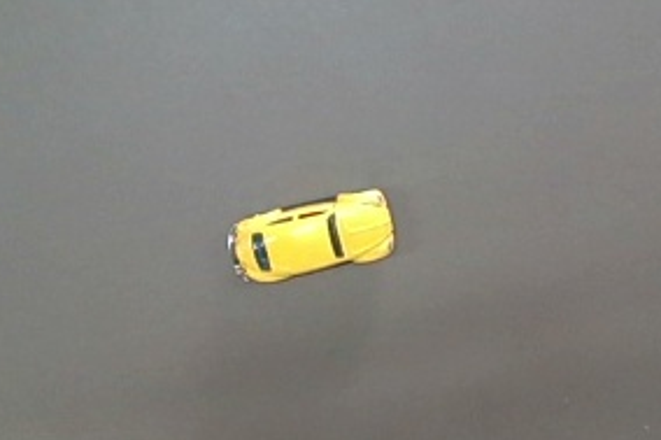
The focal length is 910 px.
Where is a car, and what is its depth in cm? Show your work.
Location: (287, 243)
Endpoints: (232, 253), (391, 220)
Size in pixels = √((391 - 232)² + (253 - 220)²) = 162 px
Physical size ≈ 10.8 cm
Depth = focal length × physical size / size in pixels = 910 × 10.8 / 162 = 60.7 cm
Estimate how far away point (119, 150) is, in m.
0.608
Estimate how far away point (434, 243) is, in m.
0.622
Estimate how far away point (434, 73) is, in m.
0.604
